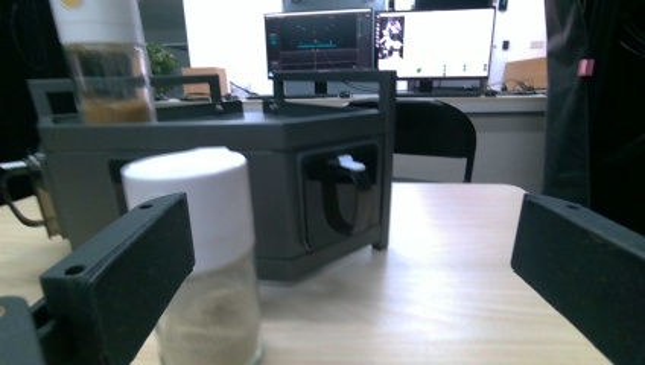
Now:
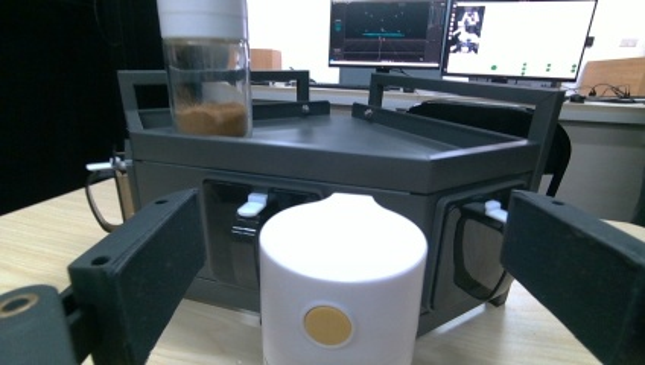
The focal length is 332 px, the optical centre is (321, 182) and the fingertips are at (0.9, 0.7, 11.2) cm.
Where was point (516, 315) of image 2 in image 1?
[394, 254]
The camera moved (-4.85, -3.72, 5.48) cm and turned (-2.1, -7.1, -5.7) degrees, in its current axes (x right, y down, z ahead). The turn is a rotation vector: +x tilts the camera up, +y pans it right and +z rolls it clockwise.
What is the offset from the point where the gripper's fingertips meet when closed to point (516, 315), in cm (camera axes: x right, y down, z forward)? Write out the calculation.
Match in image 1: (394, 254)
Lens distortion: small
Without the rotation = (394, 254) rotated by (2.1, 7.1, 5.7) degrees = (431, 253)
Shift in x = 431 - 516 = -85 px
Pixels from centre = 431 - 321 = 110 px
Depth = (focal length * move right - pixels from centre * move ahead) / shift = (332 * (-4.85) - 110 * 5.48) / (-85) = (-1610.2 - 602.8) / (-85) = -2213 / (-85) = 26.0 cm
Right of the camera: about 15.4 cm
Down from the camera: about 10.5 cm
Offset = (right, down, depth) - fingertips = (15.4, 10.5, 26.0) - (0.9, 0.7, 11.2) = (14.5, 9.8, 14.8) cm
Between the fingers? no
